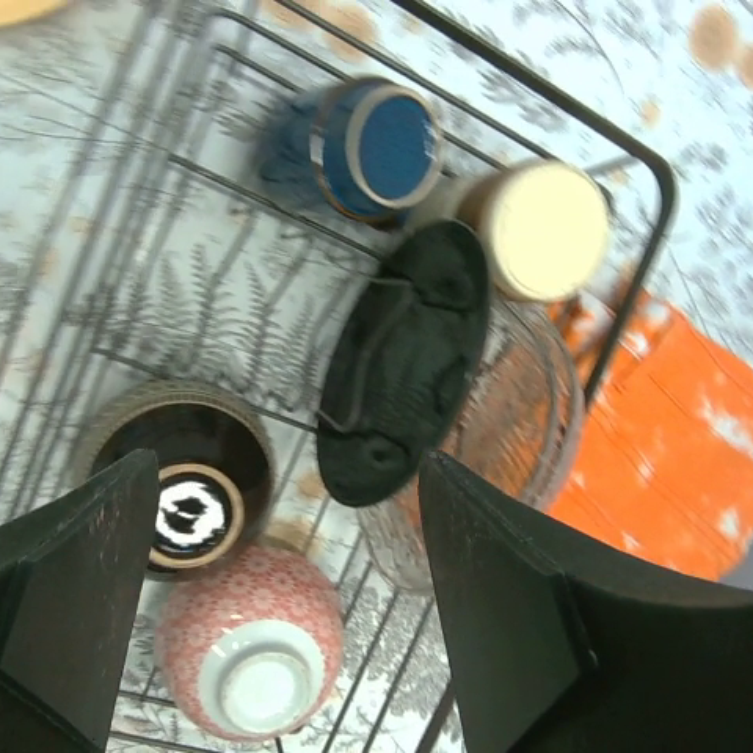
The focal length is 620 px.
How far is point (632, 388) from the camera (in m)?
0.388
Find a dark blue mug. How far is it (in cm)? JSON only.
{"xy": [350, 148], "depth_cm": 25.8}
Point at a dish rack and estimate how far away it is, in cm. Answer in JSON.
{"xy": [225, 289], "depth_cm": 36.3}
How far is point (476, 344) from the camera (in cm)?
26.8
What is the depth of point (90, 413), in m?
0.357
